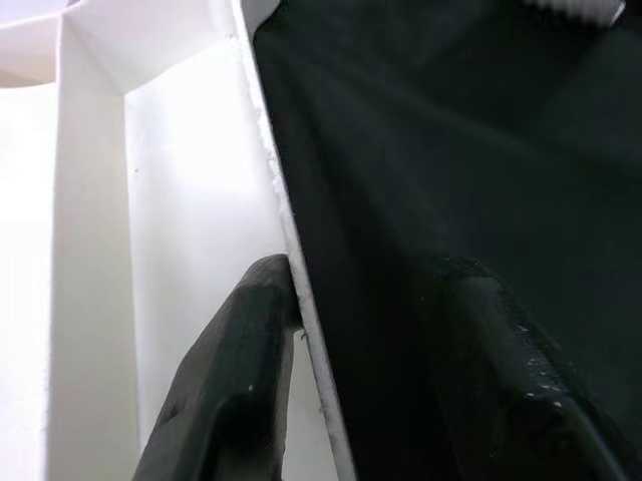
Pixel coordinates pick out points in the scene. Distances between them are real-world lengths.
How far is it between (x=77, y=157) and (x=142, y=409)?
3.54 inches

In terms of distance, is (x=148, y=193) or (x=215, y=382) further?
(x=148, y=193)

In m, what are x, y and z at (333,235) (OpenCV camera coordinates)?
(0.002, -0.001, 0.133)

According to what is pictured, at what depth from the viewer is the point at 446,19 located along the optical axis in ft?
0.556

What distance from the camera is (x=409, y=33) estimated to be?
0.170 m

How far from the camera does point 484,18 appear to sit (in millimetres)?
166

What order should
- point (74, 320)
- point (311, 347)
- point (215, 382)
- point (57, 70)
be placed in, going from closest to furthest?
point (215, 382), point (311, 347), point (74, 320), point (57, 70)

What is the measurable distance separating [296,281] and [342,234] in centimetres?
5.0

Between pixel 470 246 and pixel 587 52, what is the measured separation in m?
0.095

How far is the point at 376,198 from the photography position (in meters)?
0.135

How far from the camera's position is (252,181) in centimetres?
15.1

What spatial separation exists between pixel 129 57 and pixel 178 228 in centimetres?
8.9

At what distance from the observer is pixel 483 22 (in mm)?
166

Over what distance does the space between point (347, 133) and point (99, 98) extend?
0.107 m

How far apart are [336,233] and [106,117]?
114 millimetres

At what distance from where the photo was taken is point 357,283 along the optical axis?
0.394 feet

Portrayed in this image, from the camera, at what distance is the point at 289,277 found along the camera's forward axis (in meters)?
0.082

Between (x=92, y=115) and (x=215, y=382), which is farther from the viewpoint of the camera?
(x=92, y=115)

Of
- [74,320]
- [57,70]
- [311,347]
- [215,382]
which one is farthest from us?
[57,70]

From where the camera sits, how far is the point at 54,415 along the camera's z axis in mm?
96

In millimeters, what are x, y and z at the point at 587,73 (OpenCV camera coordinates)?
(95, -61, 148)

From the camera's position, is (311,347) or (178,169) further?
(178,169)

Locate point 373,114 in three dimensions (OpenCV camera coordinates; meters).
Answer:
(0.018, -0.047, 0.153)
